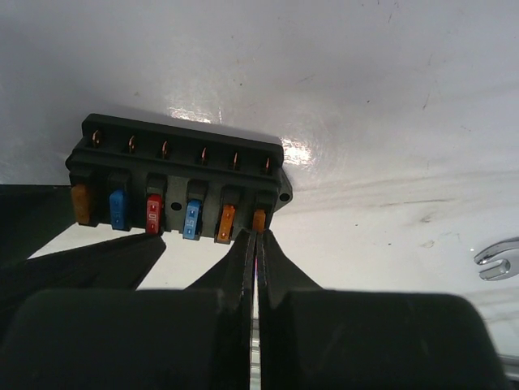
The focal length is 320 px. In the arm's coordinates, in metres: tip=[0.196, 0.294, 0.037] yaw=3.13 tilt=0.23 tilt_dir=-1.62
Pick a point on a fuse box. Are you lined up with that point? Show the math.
Fuse box: at (156, 178)
Where the gripper would land: (251, 191)
Gap right in the picture ≈ -0.040 m
Gap up in the picture ≈ 0.029 m
Picture right, in the arm's axes = (cos(yaw), sin(yaw)) = (cos(3.13), sin(3.13)) = (-1.000, 0.012)
Picture up, in the arm's axes = (-sin(yaw), cos(yaw)) = (-0.012, -1.000)
Move = gap right × picture right + gap up × picture up = -0.040 × (-1.000, 0.012) + 0.029 × (-0.012, -1.000) = (0.040, -0.029) m
New position = tip + move = (0.196, 0.294) + (0.040, -0.029) = (0.236, 0.265) m
Length of the move = √(0.040² + (-0.029)²) = 0.049 m
Lined up (within 0.02 m)? 0.049 ≥ 0.02, so no
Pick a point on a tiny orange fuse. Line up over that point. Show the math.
Tiny orange fuse: at (228, 214)
Where the gripper would land: (251, 191)
Gap right in the picture ≈ -0.009 m
Gap up in the picture ≈ 0.014 m, after correcting for the viewing angle (in raw pixels, the point is below the landing spot)
Picture right, in the arm's axes = (cos(yaw), sin(yaw)) = (cos(3.13), sin(3.13)) = (-1.000, 0.012)
Picture up, in the arm's axes = (-sin(yaw), cos(yaw)) = (-0.012, -1.000)
Move = gap right × picture right + gap up × picture up = -0.009 × (-1.000, 0.012) + 0.014 × (-0.012, -1.000) = (0.009, -0.014) m
New position = tip + move = (0.196, 0.294) + (0.009, -0.014) = (0.205, 0.280) m
Length of the move = √(0.009² + (-0.014)²) = 0.017 m
Already lined up (within 0.02 m)? 0.017 < 0.02, so yes
